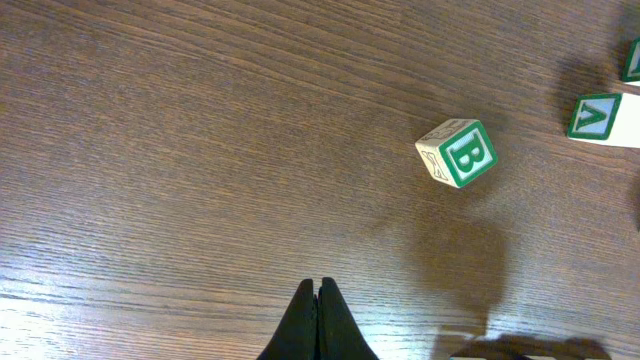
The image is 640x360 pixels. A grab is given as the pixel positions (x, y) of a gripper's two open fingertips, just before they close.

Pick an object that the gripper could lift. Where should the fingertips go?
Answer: [[429, 98], [470, 194]]

